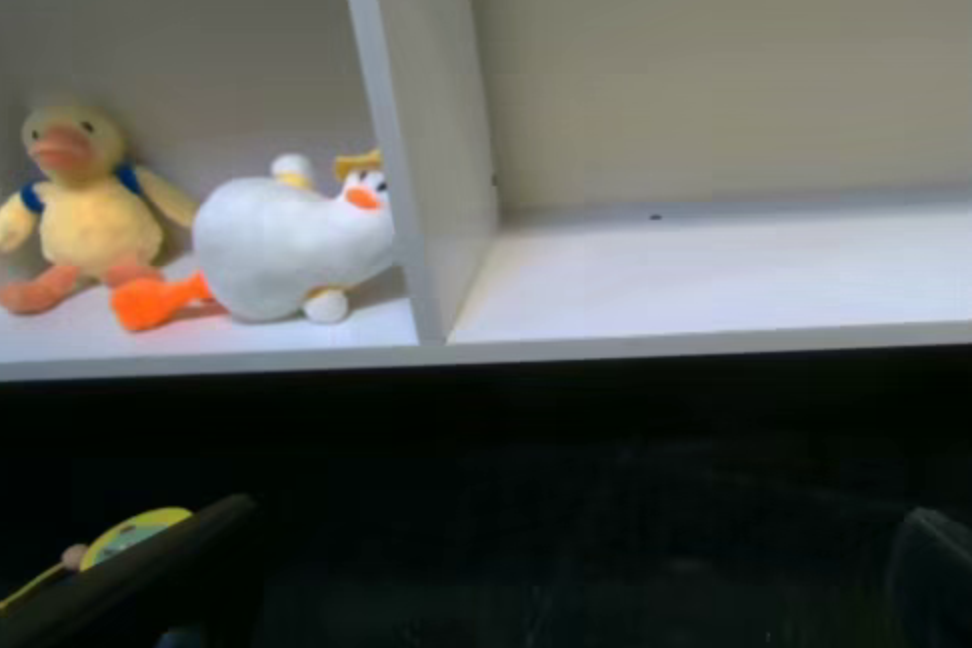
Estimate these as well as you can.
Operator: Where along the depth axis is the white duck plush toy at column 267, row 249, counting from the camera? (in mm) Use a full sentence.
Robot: The camera's distance to the white duck plush toy at column 267, row 249 comes out to 326 millimeters.
